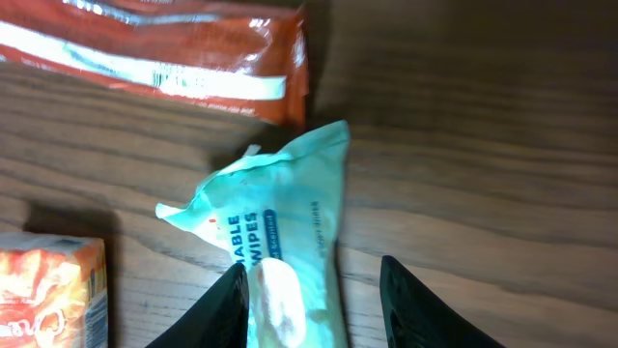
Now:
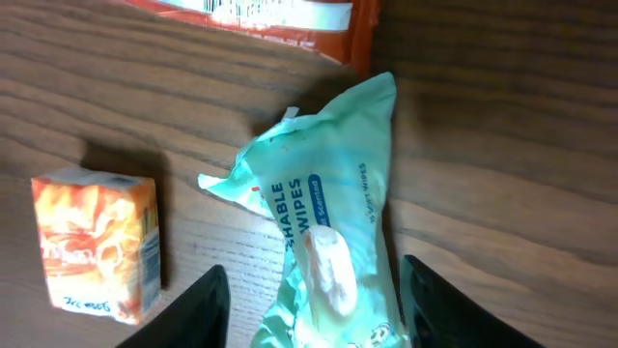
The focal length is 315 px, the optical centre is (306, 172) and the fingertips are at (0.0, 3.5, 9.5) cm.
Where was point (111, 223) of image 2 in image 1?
[53, 289]
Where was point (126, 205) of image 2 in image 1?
[71, 268]
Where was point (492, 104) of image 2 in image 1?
[414, 157]
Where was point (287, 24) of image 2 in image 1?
[228, 94]
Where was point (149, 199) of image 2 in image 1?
[96, 260]
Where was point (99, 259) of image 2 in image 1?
[38, 329]
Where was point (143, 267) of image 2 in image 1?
[87, 333]
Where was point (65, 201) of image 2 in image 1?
[2, 269]
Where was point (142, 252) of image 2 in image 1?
[87, 317]
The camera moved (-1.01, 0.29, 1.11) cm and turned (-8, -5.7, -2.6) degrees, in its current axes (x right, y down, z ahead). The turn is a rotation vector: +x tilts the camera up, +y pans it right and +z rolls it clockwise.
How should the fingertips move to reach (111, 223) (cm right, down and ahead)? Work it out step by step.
Same point in image 1: (53, 289)
Lens distortion: small
Without the rotation = (53, 289) rotated by (8, 5.7, 2.6) degrees = (105, 225)
Parallax in x = 105 - 111 = -6 px, too small to triangulate
Depth by eye ≈ 14.1 cm
Right of the camera = (x - centre x) × depth / focal length = (111 - 306) × 14.1 / 315 = -8.7 cm
Down from the camera = (y - centre y) × depth / focal length = (223 - 172) × 14.1 / 315 = 2.3 cm
Offset = (right, down, depth) - fingertips = (-8.7, 2.3, 14.1) - (0.0, 3.5, 9.5) = (-8.7, -1.2, 4.6) cm
Would closing now pinch that exact spot? no
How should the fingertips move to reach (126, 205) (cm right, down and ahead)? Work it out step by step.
Same point in image 1: (71, 268)
Lens distortion: small
Without the rotation = (71, 268) rotated by (8, 5.7, 2.6) degrees = (120, 208)
Parallax in x = 120 - 126 = -6 px, too small to triangulate
Depth by eye ≈ 14.1 cm
Right of the camera = (x - centre x) × depth / focal length = (126 - 306) × 14.1 / 315 = -8.1 cm
Down from the camera = (y - centre y) × depth / focal length = (205 - 172) × 14.1 / 315 = 1.5 cm
Offset = (right, down, depth) - fingertips = (-8.1, 1.5, 14.1) - (0.0, 3.5, 9.5) = (-8.1, -2.0, 4.6) cm
Would closing now pinch that exact spot? no
